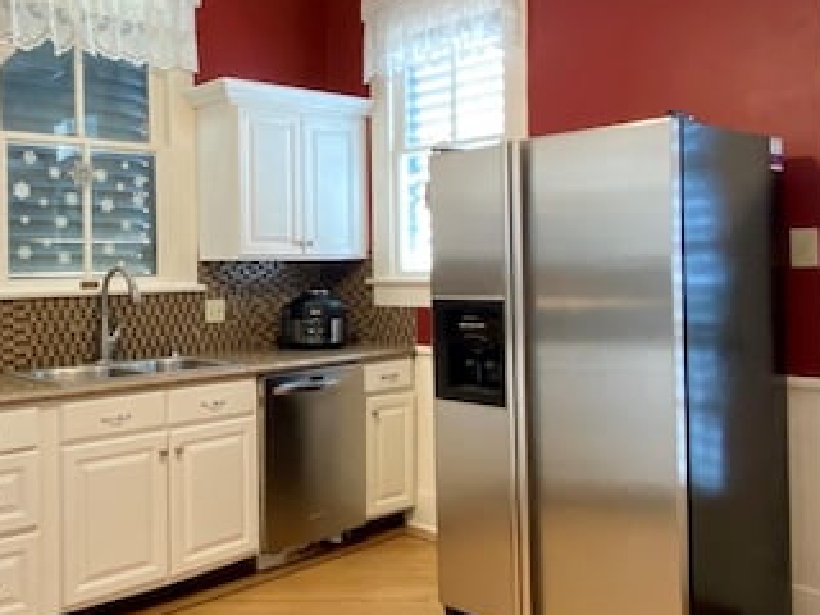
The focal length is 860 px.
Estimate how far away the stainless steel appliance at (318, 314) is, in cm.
410.2
